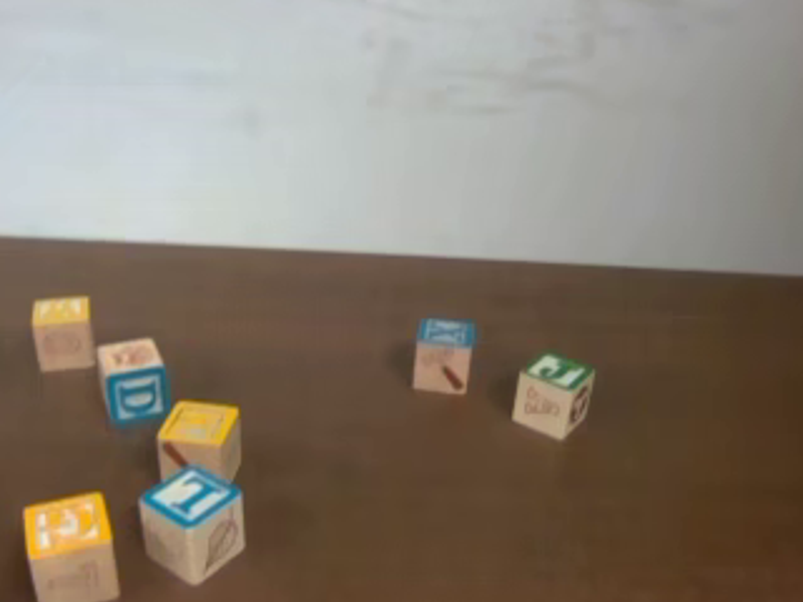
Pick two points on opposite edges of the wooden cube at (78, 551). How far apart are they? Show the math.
Actual size ≈ 3.0 cm
Opposite edges: (28, 562), (112, 545)
Apparent size = √((112 - 28)² + (562 - 545)²) = 86 px
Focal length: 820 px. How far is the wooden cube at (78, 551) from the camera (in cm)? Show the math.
Depth = focal length × actual size / apparent size = 820 × 3.0 / 86 = 28.6 cm
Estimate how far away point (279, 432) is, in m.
0.425
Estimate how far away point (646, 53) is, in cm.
56.8
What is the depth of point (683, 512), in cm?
38.3
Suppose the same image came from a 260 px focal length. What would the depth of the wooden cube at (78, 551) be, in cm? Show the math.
Depth = focal length × actual size / apparent size = 260 × 3.0 / 86 = 9.1 cm
